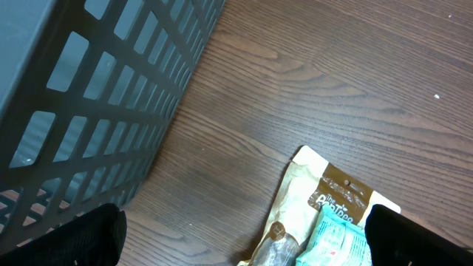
the teal pouch located at (337, 246) offset from the jaw tips along pointing direction = 0.12 m
required vertical TCP shift to the teal pouch located at (337, 246), wrist frame = down by 0.17 m
distance, fingertips to the brown-and-cream snack bag located at (318, 185) = 0.24 m
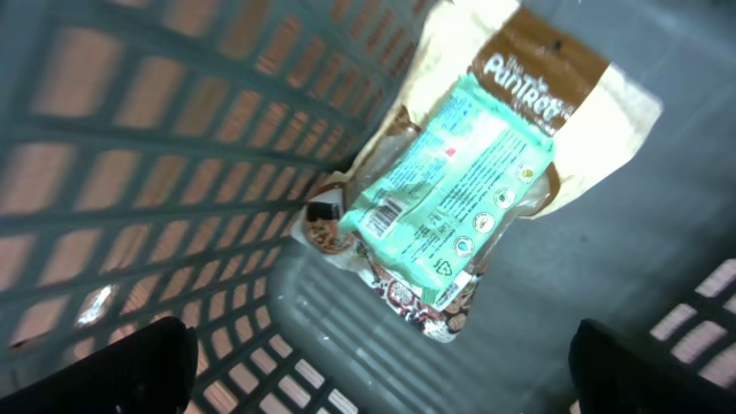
the green wipes pack located at (426, 216) offset from the jaw tips along pointing direction = 0.13 m
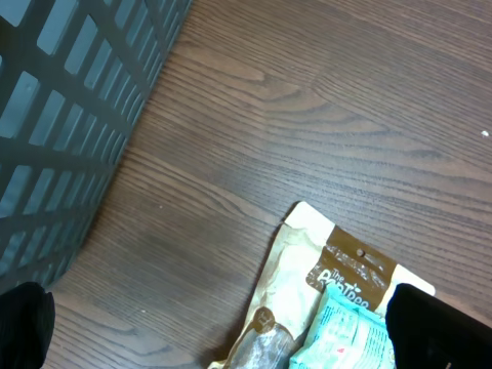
the brown-and-cream snack bag located at (320, 256) offset from the jaw tips along pointing direction = 0.18 m
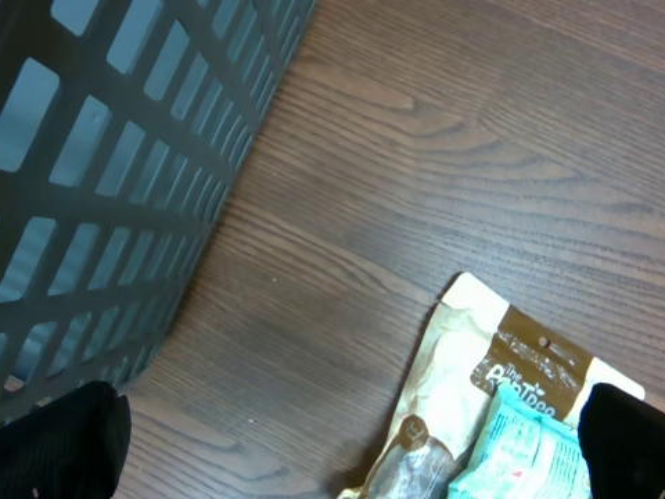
the teal pouch located at (525, 463) offset from the jaw tips along pointing direction = 0.12 m
